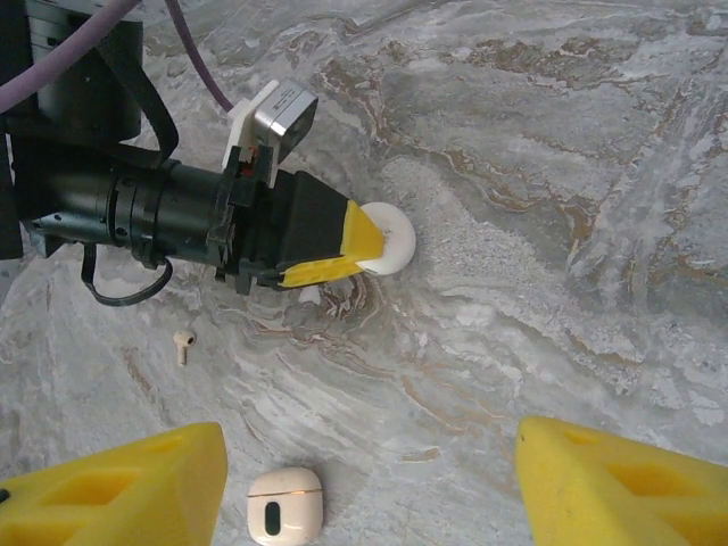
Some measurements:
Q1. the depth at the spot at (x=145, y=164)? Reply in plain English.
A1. The estimated depth of the spot at (x=145, y=164) from the camera is 8.5 inches.

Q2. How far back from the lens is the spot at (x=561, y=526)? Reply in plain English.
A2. Looking through the camera, the spot at (x=561, y=526) is about 2.9 inches away.

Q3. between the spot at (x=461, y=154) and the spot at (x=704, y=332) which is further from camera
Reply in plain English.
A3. As for the spot at (x=461, y=154) and the spot at (x=704, y=332), the farther away is the spot at (x=461, y=154).

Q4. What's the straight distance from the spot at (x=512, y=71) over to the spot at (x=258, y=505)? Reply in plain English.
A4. Straight-line distance, the spot at (x=512, y=71) to the spot at (x=258, y=505): 14.0 inches.

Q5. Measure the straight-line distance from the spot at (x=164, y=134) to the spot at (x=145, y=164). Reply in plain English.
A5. The estimated distance from the spot at (x=145, y=164) to the spot at (x=164, y=134) is 0.7 inches.

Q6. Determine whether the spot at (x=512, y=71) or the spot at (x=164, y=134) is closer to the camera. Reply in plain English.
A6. From the camera's viewpoint, the closer of the spot at (x=512, y=71) and the spot at (x=164, y=134) is the spot at (x=164, y=134).

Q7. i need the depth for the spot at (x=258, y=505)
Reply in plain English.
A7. From the viewpoint of this photo, the spot at (x=258, y=505) is 11.1 inches away.

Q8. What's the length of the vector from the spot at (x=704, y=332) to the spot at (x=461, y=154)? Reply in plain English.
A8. The straight-line distance between the spot at (x=704, y=332) and the spot at (x=461, y=154) is 7.5 inches.

